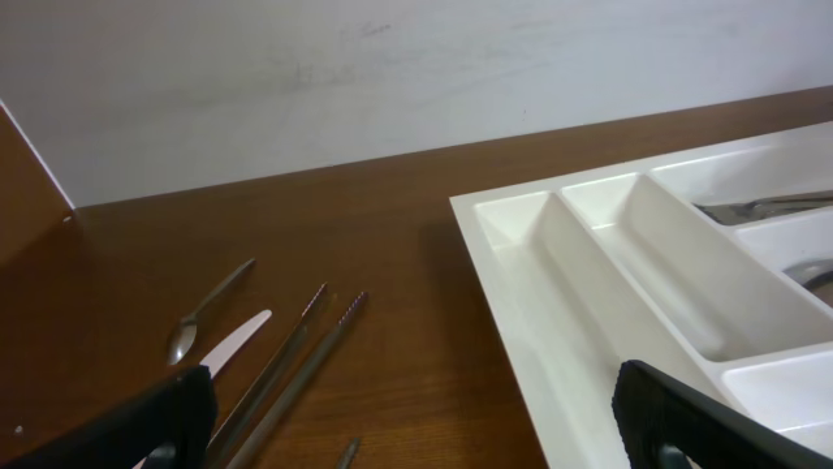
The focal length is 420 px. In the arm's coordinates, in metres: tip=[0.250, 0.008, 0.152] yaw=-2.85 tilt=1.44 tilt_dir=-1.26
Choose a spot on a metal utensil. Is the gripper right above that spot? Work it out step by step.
Metal utensil: at (184, 334)
Going straight down, the gripper lands: below the picture
Error right in the picture ≈ -0.225 m
Error up in the picture ≈ 0.192 m
Picture right, in the arm's axes = (cos(yaw), sin(yaw)) = (cos(-2.85), sin(-2.85)) = (-0.958, -0.287)
Picture up, in the arm's axes = (-sin(yaw), cos(yaw)) = (0.287, -0.958)
Move = error right · picture right + error up · picture up = -0.225 · (-0.958, -0.287) + 0.192 · (0.287, -0.958) = (0.271, -0.119) m
Target = tip + move = (0.250, 0.008) + (0.271, -0.119) = (0.521, -0.111) m
Length of the move = √(0.271² + (-0.119)²) = 0.296 m
Lined up (within 0.02 m)? 0.296 ≥ 0.02, so no
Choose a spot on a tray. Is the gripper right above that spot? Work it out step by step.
Tray: at (622, 280)
Going straight down, the gripper lands: below the picture
Error right in the picture ≈ 0.122 m
Error up in the picture ≈ 0.159 m
Picture right, in the arm's axes = (cos(yaw), sin(yaw)) = (cos(-2.85), sin(-2.85)) = (-0.958, -0.287)
Picture up, in the arm's axes = (-sin(yaw), cos(yaw)) = (0.287, -0.958)
Move = error right · picture right + error up · picture up = 0.122 · (-0.958, -0.287) + 0.159 · (0.287, -0.958) = (-0.071, -0.187) m
Target = tip + move = (0.250, 0.008) + (-0.071, -0.187) = (0.179, -0.179) m
Length of the move = √((-0.071)² + (-0.187)²) = 0.200 m
Lined up (within 0.02 m)? 0.200 ≥ 0.02, so no
